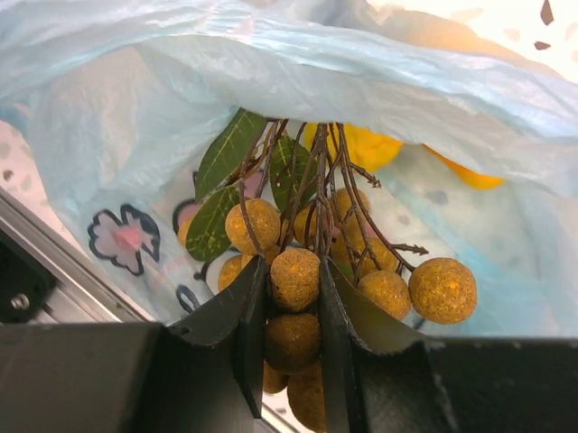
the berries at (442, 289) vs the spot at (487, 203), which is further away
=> the spot at (487, 203)
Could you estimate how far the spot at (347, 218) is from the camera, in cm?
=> 16.4 centimeters
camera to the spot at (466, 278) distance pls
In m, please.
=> 0.124 meters
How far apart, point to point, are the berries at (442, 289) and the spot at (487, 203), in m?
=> 0.178 meters
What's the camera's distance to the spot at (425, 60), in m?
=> 0.121 meters
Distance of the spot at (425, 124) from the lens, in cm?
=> 13.2 centimeters
